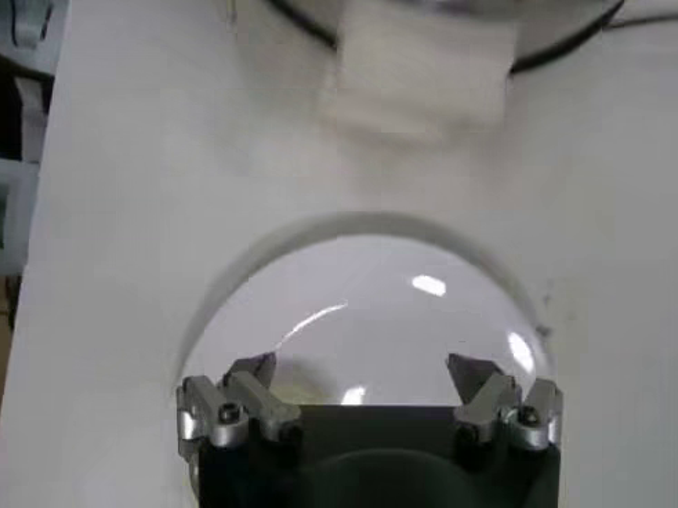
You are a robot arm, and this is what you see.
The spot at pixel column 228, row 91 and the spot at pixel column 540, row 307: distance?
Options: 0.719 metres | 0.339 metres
0.339 metres
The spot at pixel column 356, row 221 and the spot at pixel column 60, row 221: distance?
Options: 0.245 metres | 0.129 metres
0.245 metres
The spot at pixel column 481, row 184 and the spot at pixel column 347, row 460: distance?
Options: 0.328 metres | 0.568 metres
0.328 metres
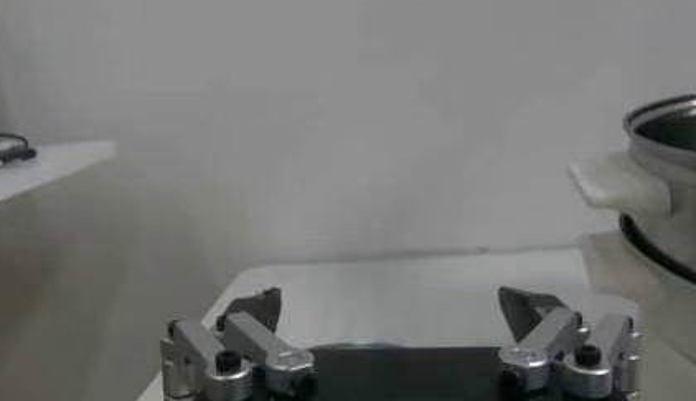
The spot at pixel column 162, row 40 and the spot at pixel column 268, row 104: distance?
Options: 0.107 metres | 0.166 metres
0.166 metres
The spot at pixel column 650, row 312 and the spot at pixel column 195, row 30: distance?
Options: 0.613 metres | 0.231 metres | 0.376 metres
0.613 metres
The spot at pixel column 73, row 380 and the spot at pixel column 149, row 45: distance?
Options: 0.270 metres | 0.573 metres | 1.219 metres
0.573 metres
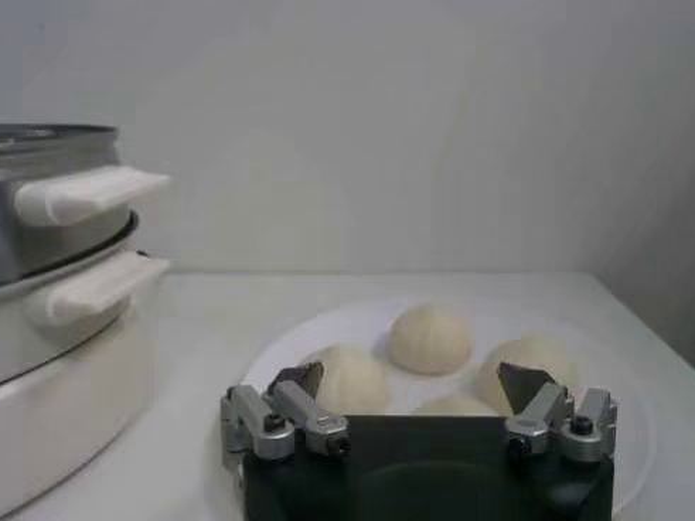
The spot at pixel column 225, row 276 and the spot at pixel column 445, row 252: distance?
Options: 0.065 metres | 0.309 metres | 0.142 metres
0.309 metres
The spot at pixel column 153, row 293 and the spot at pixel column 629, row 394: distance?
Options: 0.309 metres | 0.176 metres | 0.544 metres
0.544 metres
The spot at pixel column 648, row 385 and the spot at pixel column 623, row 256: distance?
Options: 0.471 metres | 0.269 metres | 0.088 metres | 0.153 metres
0.269 metres
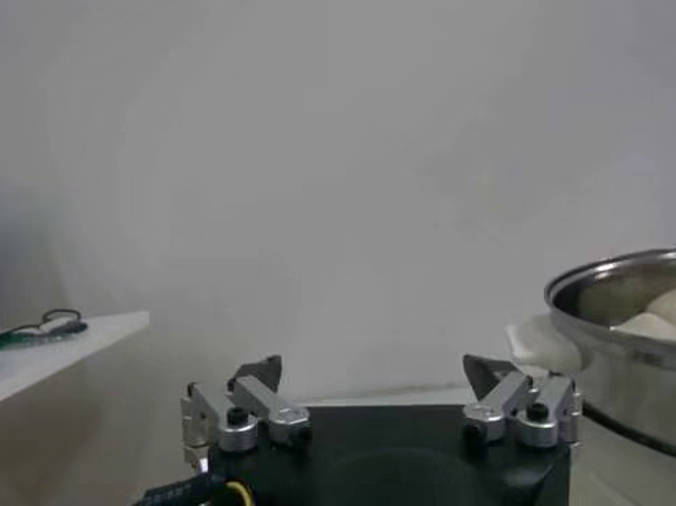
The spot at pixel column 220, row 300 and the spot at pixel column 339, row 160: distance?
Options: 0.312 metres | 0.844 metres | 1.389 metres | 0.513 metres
0.312 metres
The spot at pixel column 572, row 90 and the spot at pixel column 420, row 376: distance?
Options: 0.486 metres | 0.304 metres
0.486 metres
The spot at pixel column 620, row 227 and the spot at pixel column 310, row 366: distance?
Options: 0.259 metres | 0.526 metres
0.526 metres
